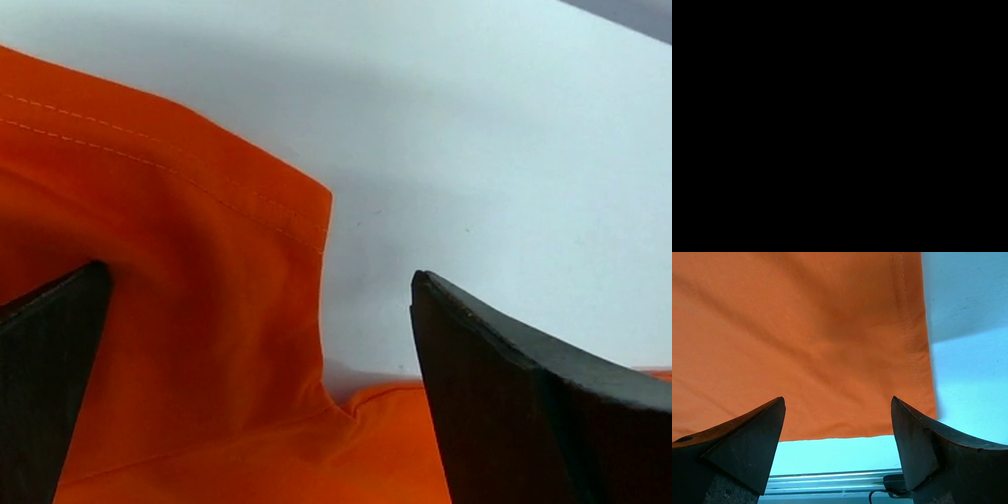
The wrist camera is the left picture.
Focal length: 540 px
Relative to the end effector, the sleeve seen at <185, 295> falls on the left.
